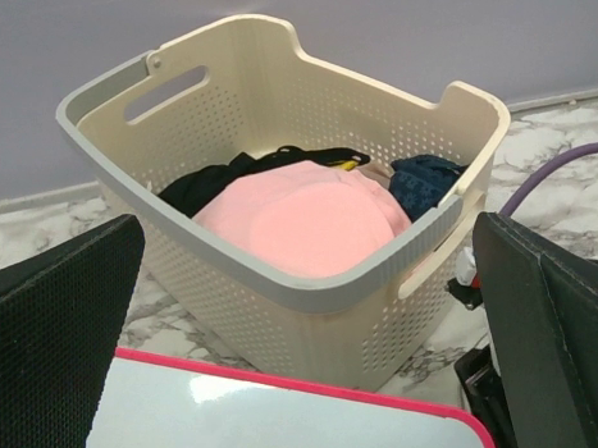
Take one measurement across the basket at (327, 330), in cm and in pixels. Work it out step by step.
Actual size ≈ 30.7 cm
Edge pixels: (211, 329), (307, 55)
Size in the image = √((307 − 211)² + (329 − 55)²) = 290 px
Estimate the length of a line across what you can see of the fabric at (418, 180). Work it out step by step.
Actual size ≈ 5.8 cm
Edge pixels: (396, 198), (445, 160)
Size in the image = √((445 − 396)² + (198 − 160)²) = 62 px
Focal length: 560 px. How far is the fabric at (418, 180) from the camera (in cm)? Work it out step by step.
Distance from the camera = focal length × actual size ÷ size in the image = 560 × 5.8 ÷ 62 = 52.4 cm
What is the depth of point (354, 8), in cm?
66.9
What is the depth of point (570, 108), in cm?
78.9
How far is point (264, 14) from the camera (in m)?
0.649
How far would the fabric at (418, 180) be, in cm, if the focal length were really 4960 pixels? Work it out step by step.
Distance from the camera = focal length × actual size ÷ size in the image = 4960 × 5.8 ÷ 62 = 464.0 cm
